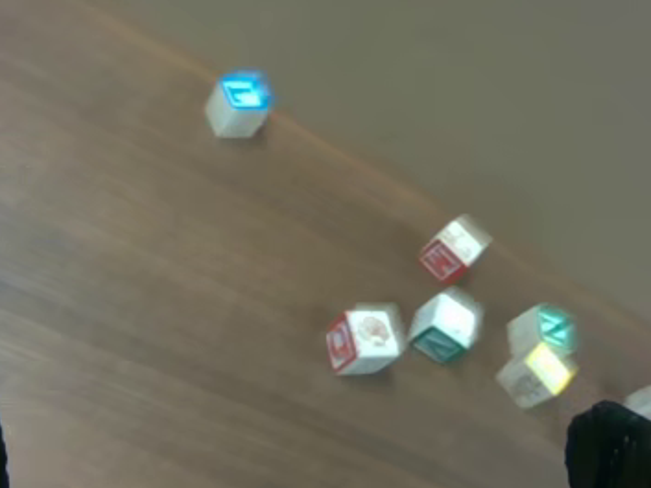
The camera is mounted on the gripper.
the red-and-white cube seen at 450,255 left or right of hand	Right.
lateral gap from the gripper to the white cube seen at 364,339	Right by 4 cm.
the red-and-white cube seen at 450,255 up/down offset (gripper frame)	Down by 14 cm.
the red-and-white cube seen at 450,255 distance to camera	43 cm.
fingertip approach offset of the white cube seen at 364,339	21 cm.
